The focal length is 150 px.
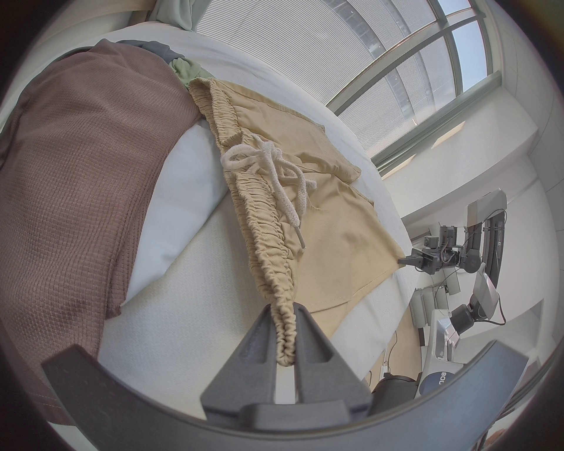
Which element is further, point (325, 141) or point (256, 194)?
point (325, 141)

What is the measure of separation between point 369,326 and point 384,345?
0.088 meters

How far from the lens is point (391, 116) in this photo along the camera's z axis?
1210 mm

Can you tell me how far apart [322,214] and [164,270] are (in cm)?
20.5

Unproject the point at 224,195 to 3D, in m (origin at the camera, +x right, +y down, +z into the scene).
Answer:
(-0.061, -0.033, 0.154)

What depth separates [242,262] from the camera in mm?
135

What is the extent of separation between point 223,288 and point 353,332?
0.199m

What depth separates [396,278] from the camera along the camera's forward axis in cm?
38.7

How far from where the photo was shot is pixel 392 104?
42.41 inches

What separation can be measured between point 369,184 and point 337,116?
3.416ft

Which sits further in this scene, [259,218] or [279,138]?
[279,138]

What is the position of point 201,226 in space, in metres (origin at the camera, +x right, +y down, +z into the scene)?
(-0.070, 0.000, 0.125)

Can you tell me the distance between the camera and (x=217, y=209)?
0.474ft

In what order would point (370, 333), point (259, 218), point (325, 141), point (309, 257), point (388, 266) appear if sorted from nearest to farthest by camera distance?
point (259, 218), point (309, 257), point (370, 333), point (388, 266), point (325, 141)

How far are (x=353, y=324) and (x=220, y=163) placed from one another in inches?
11.09

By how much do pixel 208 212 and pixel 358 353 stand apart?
278 mm

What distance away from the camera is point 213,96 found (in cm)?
14.1

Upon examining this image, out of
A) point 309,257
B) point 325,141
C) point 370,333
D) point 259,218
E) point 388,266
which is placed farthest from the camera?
point 325,141

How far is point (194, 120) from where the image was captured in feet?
0.476

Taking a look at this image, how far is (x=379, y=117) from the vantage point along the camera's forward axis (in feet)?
4.037

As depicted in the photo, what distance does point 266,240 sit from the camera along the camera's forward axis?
91 mm

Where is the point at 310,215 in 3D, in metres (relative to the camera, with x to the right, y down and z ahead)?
(0.040, -0.014, 0.205)

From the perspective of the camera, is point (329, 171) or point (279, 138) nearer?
point (279, 138)
